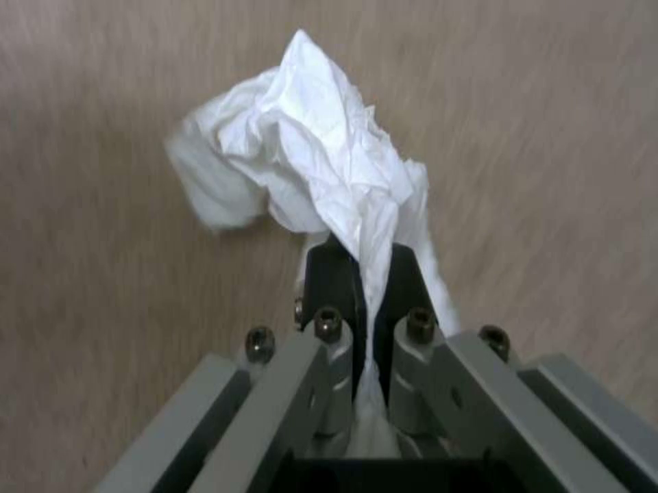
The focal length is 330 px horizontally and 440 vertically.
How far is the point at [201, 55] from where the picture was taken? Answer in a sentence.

The camera sees the point at [201, 55] at a depth of 0.218 metres.

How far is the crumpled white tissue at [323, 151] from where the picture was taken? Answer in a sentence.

The camera sees the crumpled white tissue at [323, 151] at a depth of 0.130 metres.

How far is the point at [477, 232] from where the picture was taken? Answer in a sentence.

The camera sees the point at [477, 232] at a depth of 0.174 metres.

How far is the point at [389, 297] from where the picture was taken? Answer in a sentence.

The camera sees the point at [389, 297] at a depth of 0.108 metres.

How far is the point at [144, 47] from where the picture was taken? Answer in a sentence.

The camera sees the point at [144, 47] at a depth of 0.214 metres.

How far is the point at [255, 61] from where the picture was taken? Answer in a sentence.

The camera sees the point at [255, 61] at a depth of 0.223 metres.

